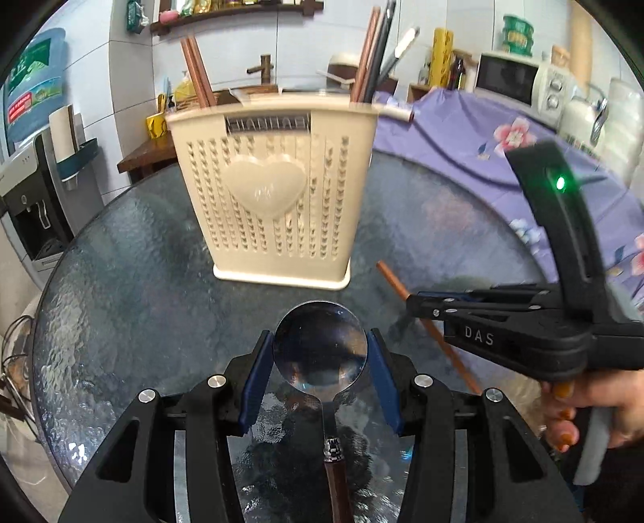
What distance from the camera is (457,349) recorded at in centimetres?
18.4

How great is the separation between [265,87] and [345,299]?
0.791 m

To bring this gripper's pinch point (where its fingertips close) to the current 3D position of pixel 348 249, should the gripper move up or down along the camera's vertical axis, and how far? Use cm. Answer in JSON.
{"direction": "up", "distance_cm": 5.2}

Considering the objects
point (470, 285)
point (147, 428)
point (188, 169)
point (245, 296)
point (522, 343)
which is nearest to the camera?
point (147, 428)

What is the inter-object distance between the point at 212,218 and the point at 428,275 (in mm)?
217

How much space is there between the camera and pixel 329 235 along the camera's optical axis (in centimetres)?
18.5

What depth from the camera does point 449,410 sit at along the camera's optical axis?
6.0cm

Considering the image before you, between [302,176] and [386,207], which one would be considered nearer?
[302,176]

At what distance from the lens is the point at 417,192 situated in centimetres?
39.3

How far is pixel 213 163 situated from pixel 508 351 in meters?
0.198

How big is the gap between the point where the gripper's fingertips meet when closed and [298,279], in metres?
0.099

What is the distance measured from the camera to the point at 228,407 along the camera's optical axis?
6.7 cm

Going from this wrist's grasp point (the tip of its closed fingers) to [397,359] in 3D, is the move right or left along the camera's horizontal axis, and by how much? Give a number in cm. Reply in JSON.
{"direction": "right", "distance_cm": 3.1}

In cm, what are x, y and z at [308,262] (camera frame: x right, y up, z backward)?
(-1.1, 0.7, -20.6)

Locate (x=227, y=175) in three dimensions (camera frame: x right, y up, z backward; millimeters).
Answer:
(-63, 64, -149)

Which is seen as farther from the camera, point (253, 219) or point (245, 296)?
point (245, 296)

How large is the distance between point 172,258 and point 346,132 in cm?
23.4

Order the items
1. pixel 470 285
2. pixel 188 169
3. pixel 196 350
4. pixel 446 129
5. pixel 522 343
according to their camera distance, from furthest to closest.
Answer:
1. pixel 446 129
2. pixel 470 285
3. pixel 196 350
4. pixel 188 169
5. pixel 522 343

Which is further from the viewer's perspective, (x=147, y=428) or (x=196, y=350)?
(x=196, y=350)

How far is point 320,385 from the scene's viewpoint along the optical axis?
11.0cm

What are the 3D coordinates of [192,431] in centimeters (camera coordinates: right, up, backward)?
(-3.6, -4.5, -5.1)

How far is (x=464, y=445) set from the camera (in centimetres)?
12.3

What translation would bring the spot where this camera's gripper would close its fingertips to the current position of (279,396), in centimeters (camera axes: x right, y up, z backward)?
(-2.9, -5.3, -2.5)

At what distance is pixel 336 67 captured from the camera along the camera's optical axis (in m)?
0.749

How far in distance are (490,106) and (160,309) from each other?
1.093 m

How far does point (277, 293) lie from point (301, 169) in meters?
0.116

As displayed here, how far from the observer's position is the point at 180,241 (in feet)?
0.885
